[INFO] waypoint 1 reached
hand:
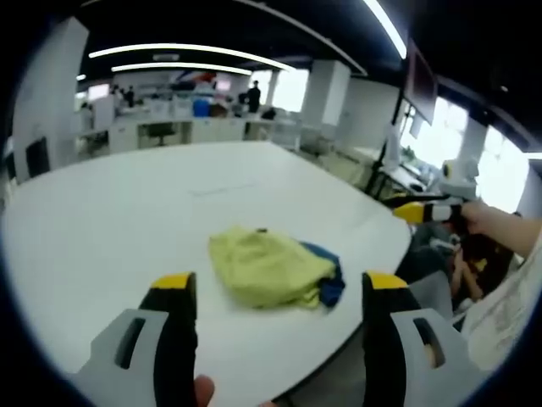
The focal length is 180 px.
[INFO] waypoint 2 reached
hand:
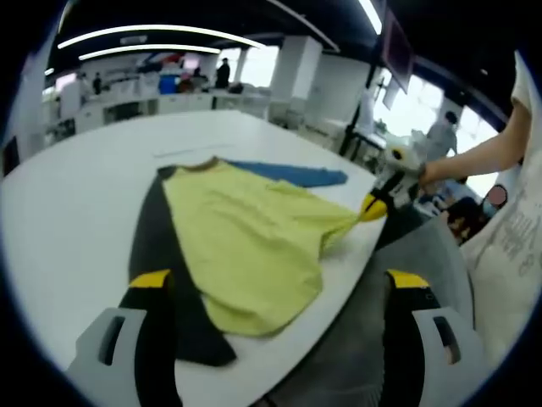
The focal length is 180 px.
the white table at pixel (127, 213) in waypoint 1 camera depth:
38.8 cm
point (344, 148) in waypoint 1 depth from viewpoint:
484.8 cm
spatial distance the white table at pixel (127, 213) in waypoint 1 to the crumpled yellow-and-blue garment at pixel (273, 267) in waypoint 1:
44.6 cm
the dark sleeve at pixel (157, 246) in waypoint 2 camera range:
21.2 cm
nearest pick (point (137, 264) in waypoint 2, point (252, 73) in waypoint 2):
point (137, 264) in waypoint 2
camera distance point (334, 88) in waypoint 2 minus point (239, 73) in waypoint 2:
-148.4 cm
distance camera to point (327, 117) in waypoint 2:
467.4 cm
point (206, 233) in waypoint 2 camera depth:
26.6 cm
